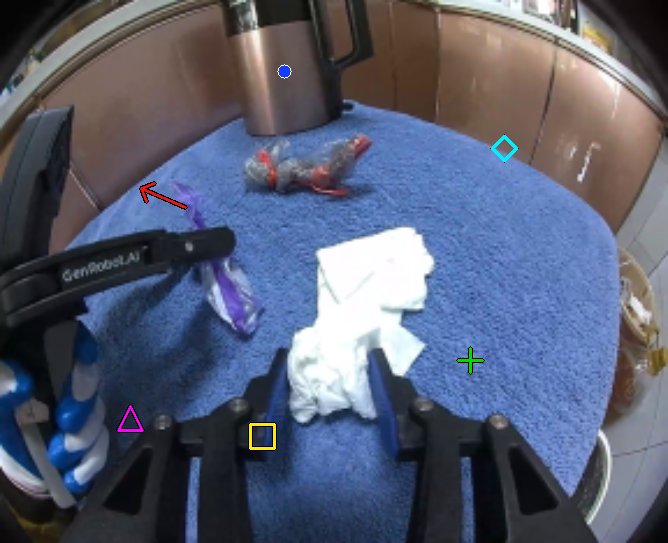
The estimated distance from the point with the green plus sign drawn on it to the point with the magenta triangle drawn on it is 8.4 inches.
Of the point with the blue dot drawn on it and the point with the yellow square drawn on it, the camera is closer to the point with the yellow square drawn on it.
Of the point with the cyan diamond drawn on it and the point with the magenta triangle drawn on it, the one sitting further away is the point with the cyan diamond drawn on it.
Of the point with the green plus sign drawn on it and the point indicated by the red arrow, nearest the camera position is the point with the green plus sign drawn on it.
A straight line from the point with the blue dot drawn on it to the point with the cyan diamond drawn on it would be 36.5 inches long.
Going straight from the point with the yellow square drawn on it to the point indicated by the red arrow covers 15.5 inches.
